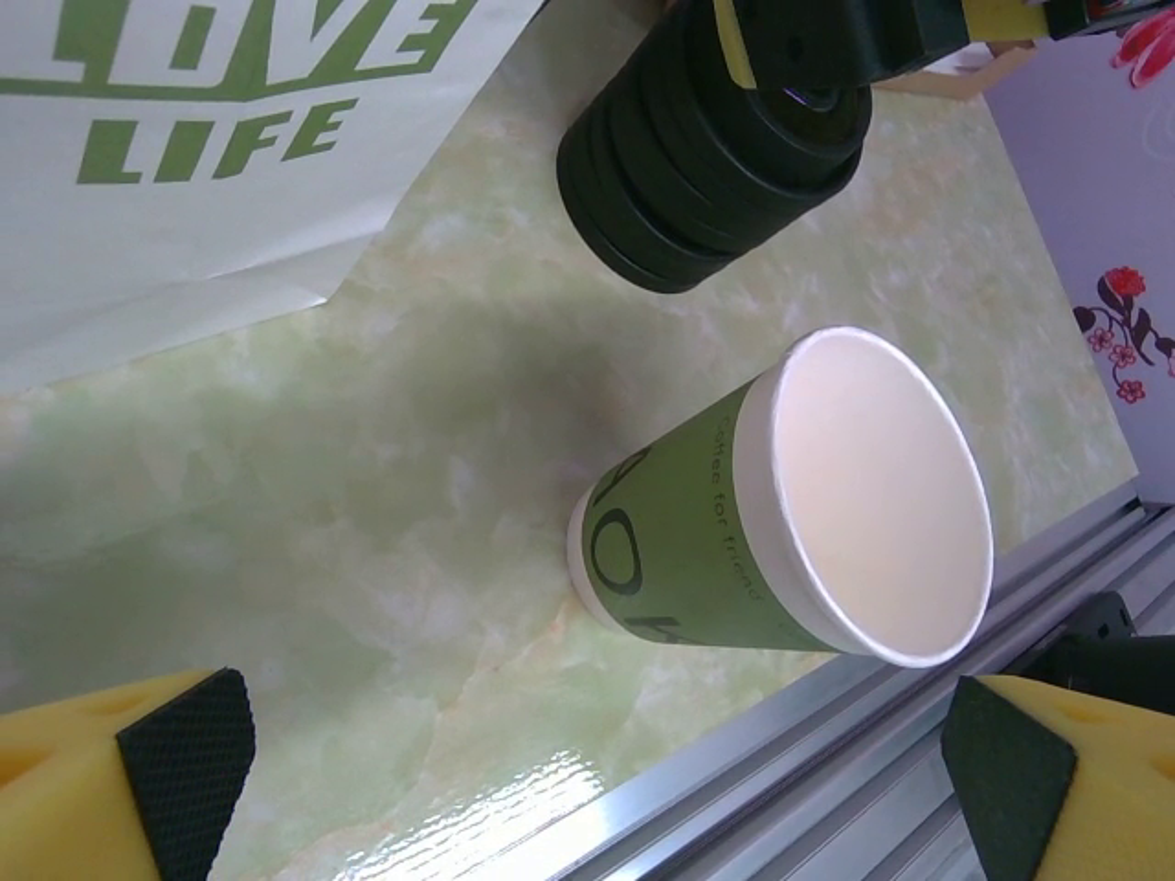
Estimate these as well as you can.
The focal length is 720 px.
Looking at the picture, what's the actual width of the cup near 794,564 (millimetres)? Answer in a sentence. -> I'd put it at 79 millimeters.
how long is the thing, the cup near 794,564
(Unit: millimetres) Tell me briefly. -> 112 millimeters end to end.
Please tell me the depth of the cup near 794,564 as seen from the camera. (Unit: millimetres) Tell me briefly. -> 158 millimeters.
